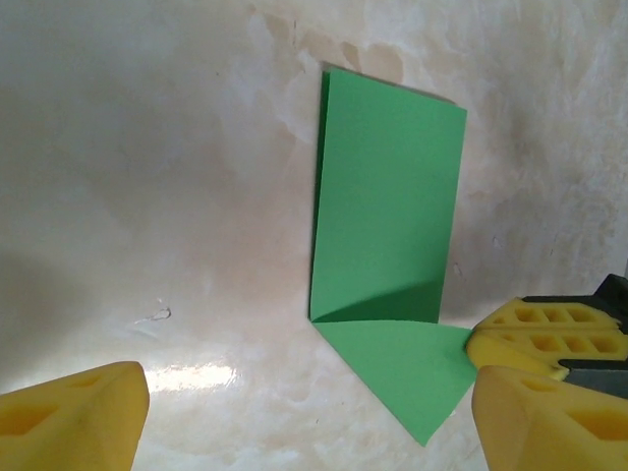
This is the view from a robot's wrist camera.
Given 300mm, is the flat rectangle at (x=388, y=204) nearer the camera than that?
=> Yep
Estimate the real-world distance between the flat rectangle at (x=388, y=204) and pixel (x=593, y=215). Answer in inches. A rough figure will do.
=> I'd say 14in.
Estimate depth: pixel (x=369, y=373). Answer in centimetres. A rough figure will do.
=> It's roughly 19cm from the lens.
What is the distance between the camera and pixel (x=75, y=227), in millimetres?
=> 104mm from the camera.
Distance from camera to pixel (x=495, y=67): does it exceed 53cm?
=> Nope
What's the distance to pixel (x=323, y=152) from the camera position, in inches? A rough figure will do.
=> Depth: 6in.
